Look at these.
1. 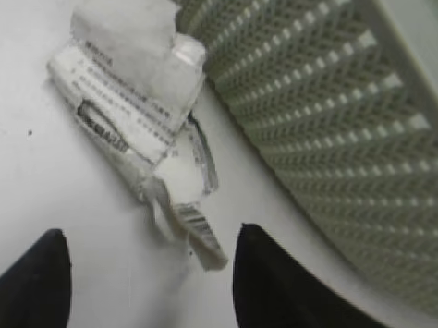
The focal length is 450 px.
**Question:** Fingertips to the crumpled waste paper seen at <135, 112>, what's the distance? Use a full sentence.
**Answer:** The Euclidean distance from the gripper fingertips to the crumpled waste paper seen at <135, 112> is 5.2 centimetres.

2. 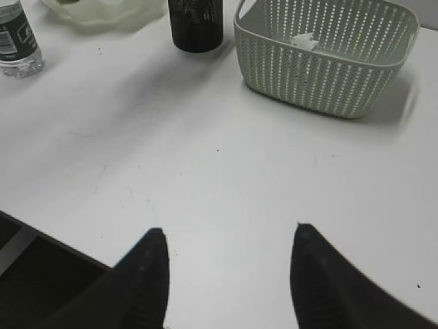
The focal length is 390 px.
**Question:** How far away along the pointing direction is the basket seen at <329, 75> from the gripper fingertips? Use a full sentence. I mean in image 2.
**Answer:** The approach depth from the fingertips to the basket seen at <329, 75> is about 33.6 centimetres.

